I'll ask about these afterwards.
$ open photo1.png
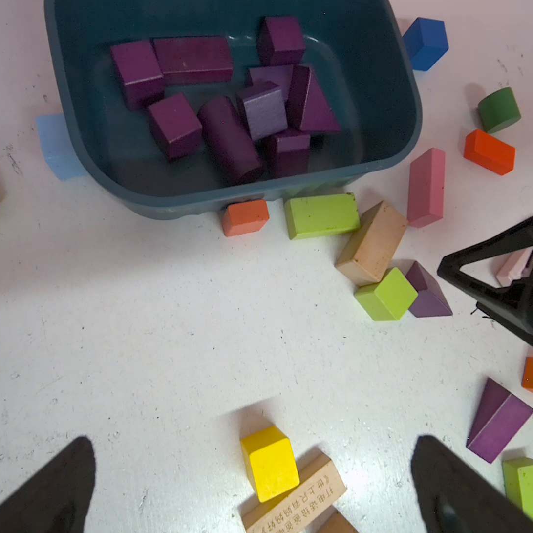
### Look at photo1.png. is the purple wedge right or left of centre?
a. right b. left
a. right

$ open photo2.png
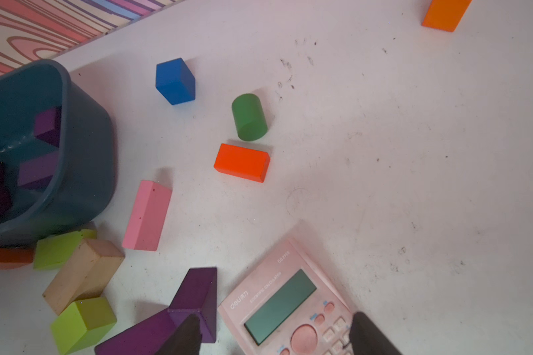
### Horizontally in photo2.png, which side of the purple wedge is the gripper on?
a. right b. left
a. right

